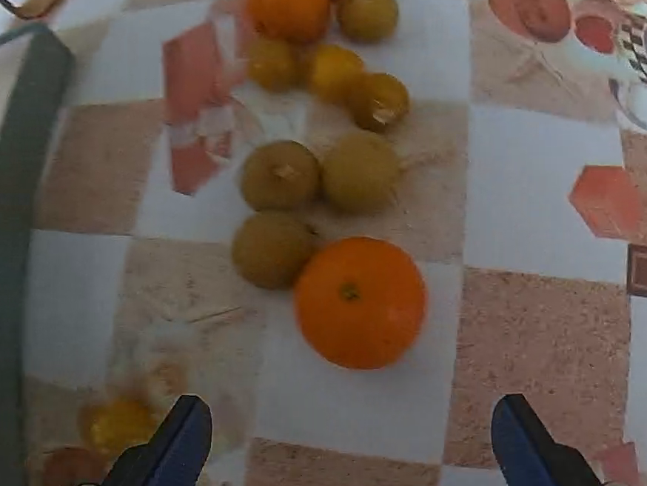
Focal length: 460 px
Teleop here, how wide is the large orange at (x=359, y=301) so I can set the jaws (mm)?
~39 mm
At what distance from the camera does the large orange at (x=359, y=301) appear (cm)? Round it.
~12 cm
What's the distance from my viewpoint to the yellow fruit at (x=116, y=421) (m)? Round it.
~0.14 m
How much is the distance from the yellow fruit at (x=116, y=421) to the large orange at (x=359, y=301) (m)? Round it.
~0.09 m
